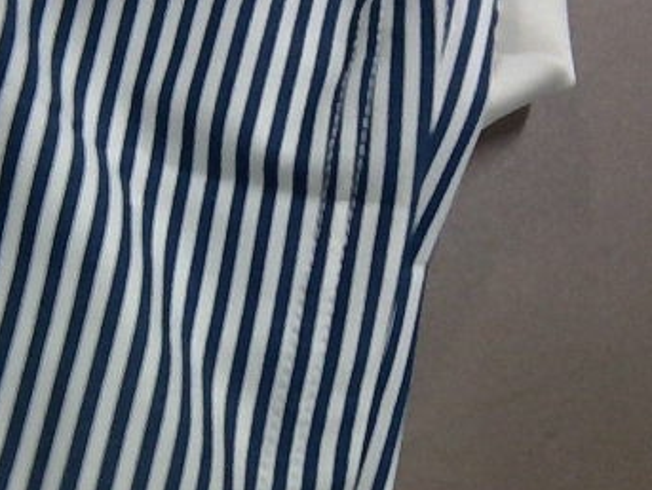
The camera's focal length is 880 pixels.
How far does the camera sit from the spot at x=6, y=80 (centimetres)?

17.2cm

Report the depth value at the spot at x=278, y=221. (Unit: centimetres)

18.8cm

Range to the spot at x=132, y=361 (centimetres)?

16.9cm

